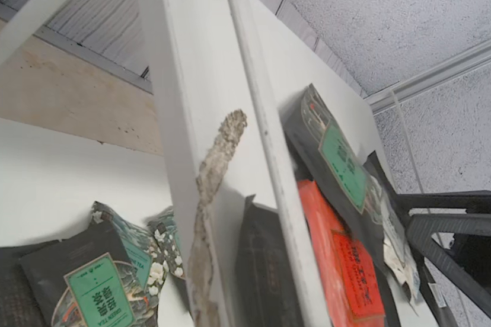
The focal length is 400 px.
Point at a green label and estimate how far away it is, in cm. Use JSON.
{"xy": [95, 281], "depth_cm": 26.0}
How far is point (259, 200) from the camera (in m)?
0.14
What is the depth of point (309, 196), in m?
0.16
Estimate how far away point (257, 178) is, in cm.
14.0
